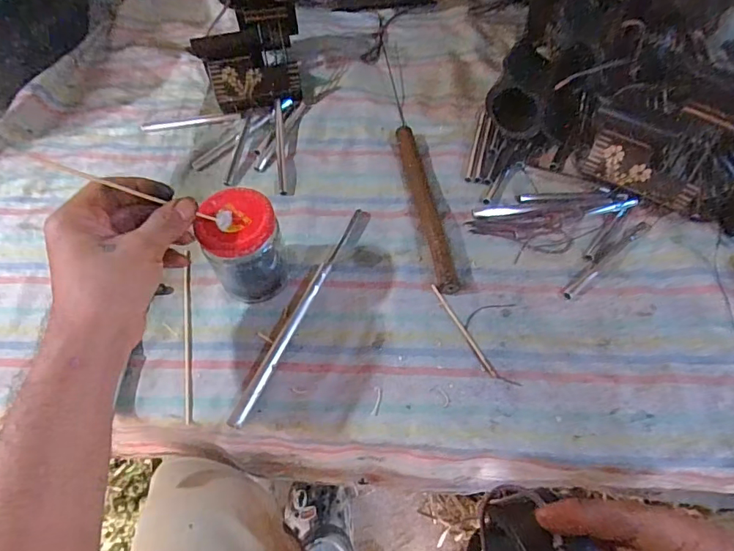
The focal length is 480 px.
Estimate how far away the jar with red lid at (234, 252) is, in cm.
42.2
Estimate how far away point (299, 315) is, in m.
0.430
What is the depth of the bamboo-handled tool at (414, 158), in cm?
52.9
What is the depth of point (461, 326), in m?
0.421
